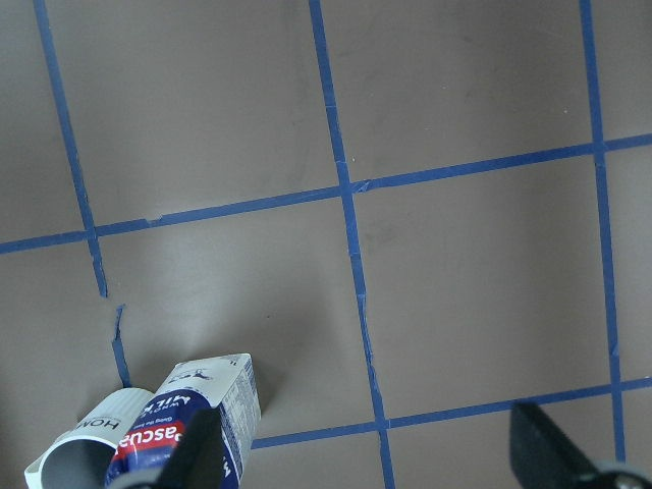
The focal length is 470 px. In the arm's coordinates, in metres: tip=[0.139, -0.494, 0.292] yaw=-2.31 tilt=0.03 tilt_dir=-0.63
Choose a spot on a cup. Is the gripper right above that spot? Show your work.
Cup: at (75, 463)
Going straight down, the gripper lands at: (342, 278)
Offset right in the image ~ -0.244 m
Offset up in the image ~ -0.154 m
Image right, in the arm's axes = (cos(yaw), sin(yaw)) = (cos(-2.31), sin(-2.31)) = (-0.674, -0.739)
Image up, in the arm's axes = (-sin(yaw), cos(yaw)) = (0.739, -0.674)
Move = offset right * image right + offset up * image up = -0.244 * (-0.674, -0.739) + (-0.154) * (0.739, -0.674) = (0.051, 0.284) m
Target = tip + move = (0.139, -0.494) + (0.051, 0.284) = (0.190, -0.210) m
Length of the move = sqrt(0.051**2 + 0.284**2) = 0.289 m
Lined up (within 0.02 m)? 0.289 >= 0.02, so no
